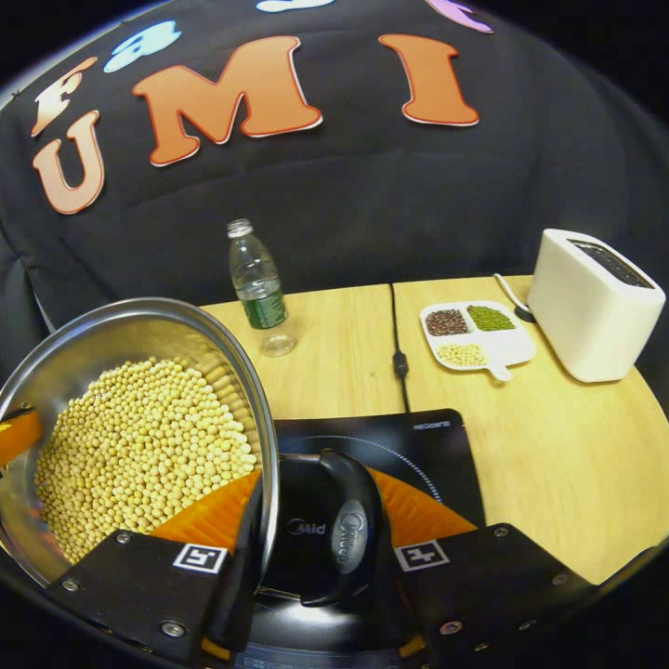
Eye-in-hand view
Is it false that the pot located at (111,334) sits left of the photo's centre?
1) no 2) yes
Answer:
1
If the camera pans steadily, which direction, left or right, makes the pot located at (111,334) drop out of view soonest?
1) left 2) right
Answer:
2
